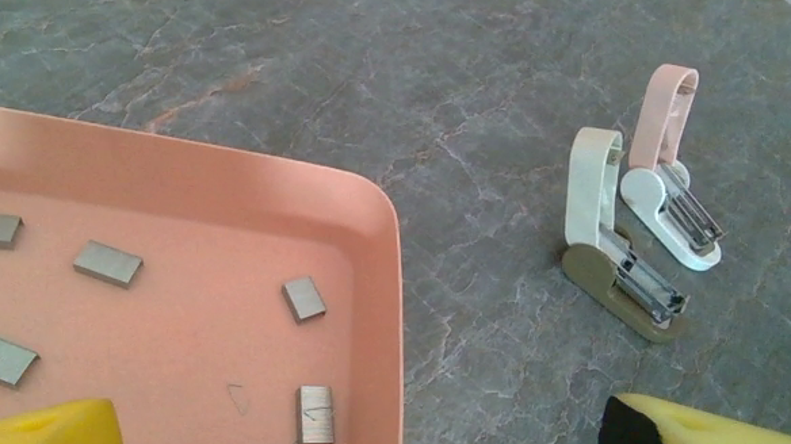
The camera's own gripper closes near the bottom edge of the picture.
hand lateral shift for the salmon-pink shallow tray located at (385, 347) ... 1.0 centimeters to the right
